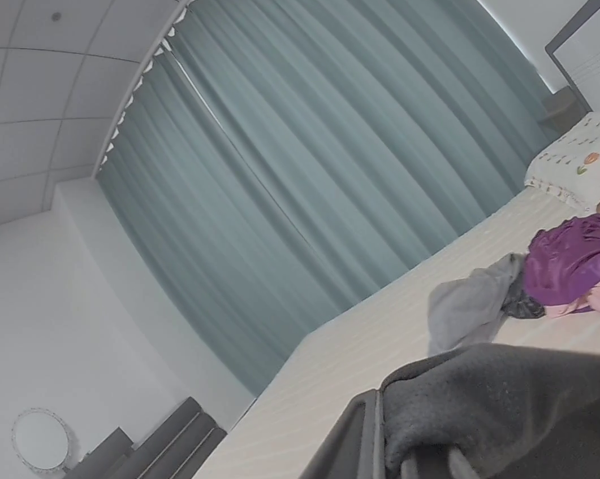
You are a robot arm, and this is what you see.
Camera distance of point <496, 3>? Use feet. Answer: 3.1 ft
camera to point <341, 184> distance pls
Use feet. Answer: 5.6 ft
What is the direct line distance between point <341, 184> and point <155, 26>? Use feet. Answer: 6.4 ft
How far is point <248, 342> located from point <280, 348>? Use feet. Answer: 1.1 ft
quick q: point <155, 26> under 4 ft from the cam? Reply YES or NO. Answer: NO
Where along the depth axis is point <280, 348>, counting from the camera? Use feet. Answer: 7.7 ft
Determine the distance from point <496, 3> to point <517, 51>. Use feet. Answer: 0.9 ft
